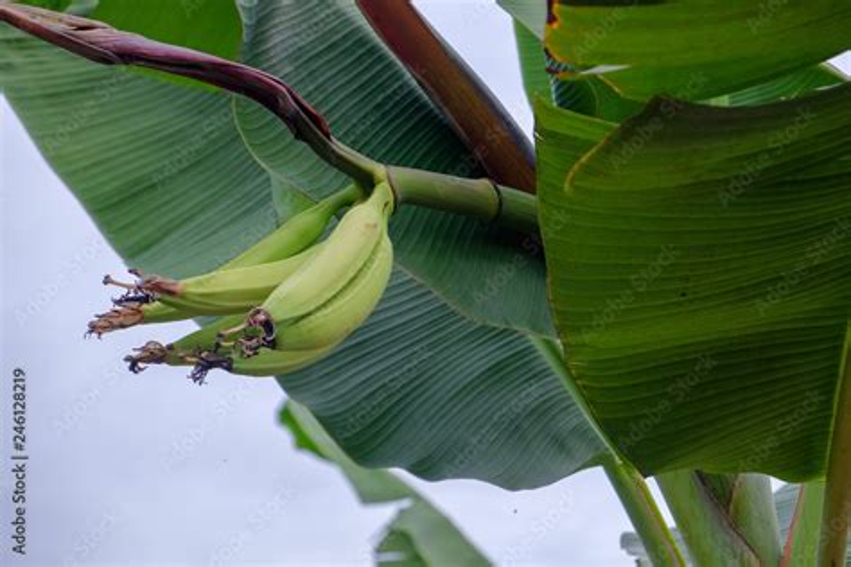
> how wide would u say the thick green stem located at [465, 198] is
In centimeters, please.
2.7 cm.
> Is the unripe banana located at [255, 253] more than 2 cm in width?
Yes.
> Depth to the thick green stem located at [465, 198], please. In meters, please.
1.417 m.
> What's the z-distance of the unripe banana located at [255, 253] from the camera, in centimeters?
128.9 cm.
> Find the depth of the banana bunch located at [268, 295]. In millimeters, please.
1233 mm.
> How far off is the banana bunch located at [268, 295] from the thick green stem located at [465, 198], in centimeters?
24.1 cm.
